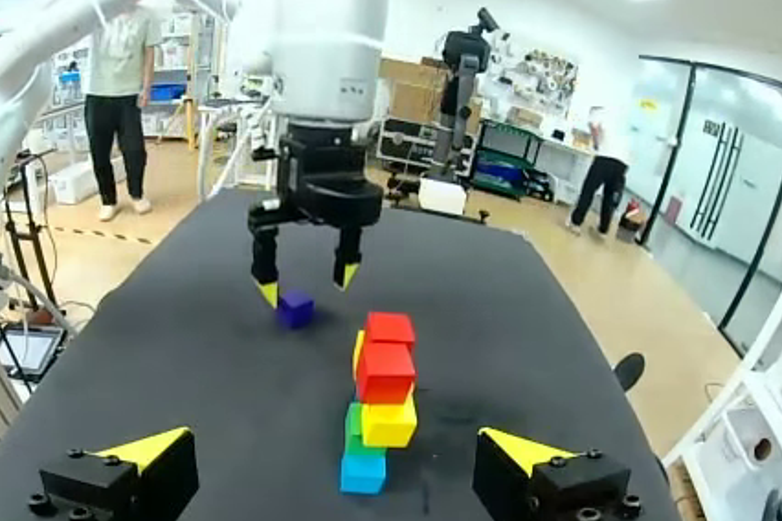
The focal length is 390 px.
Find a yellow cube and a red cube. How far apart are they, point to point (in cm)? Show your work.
Yellow cube: at (388, 422), depth ≈ 24.0 cm
Red cube: at (384, 365), depth ≈ 23.7 cm
Gap in the image plane ≈ 3.8 cm
Depth gap = 24.0 − 23.7 = 0.3 cm
Straight-line distance = √(gap in the image plane² + depth gap²) = √(3.8² + 0.3²) = 3.8 cm
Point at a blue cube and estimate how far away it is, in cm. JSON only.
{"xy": [364, 472], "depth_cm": 26.8}
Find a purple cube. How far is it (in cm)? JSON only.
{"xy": [294, 307], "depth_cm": 42.1}
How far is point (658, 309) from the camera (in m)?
2.259
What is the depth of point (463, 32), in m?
2.044
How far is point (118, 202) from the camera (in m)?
2.459
